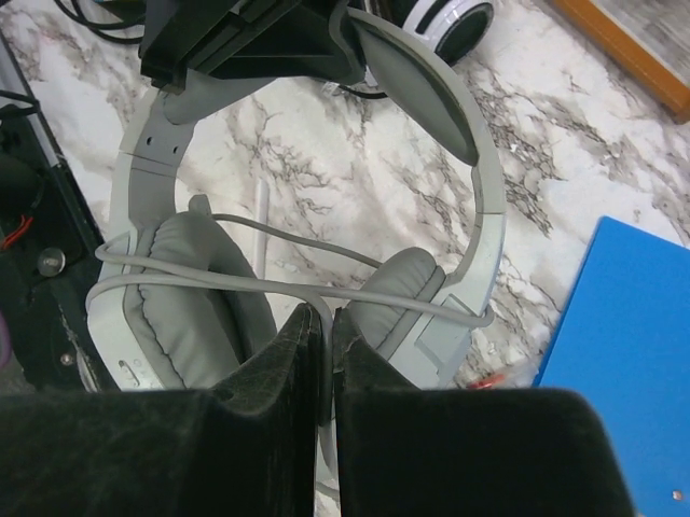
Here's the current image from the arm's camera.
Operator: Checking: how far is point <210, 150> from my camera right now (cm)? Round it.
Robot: 44 centimeters
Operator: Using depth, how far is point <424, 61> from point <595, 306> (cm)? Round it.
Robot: 31 centimeters
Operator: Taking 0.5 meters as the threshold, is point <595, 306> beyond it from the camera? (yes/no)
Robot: no
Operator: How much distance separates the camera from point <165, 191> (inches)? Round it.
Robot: 8 inches
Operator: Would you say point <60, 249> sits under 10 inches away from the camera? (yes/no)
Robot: no
